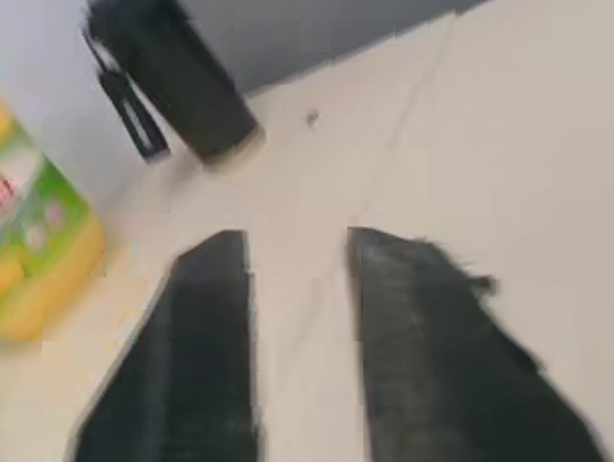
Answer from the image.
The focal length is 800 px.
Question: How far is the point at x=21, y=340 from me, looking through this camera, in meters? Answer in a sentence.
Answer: Looking through the camera, the point at x=21, y=340 is about 0.743 meters away.

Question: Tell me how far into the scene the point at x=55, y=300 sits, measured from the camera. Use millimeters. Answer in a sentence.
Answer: The camera is separated from the point at x=55, y=300 by 754 millimeters.

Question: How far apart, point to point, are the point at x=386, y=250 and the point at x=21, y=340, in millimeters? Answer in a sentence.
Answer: In the real scene, the point at x=386, y=250 and the point at x=21, y=340 are separated by 722 millimeters, point to point.

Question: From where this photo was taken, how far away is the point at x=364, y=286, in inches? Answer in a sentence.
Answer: The point at x=364, y=286 lies at roughly 3.5 inches from the camera.

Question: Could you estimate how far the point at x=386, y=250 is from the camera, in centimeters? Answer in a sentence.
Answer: The camera is separated from the point at x=386, y=250 by 8.6 centimeters.

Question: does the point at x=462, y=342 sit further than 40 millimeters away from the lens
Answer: yes

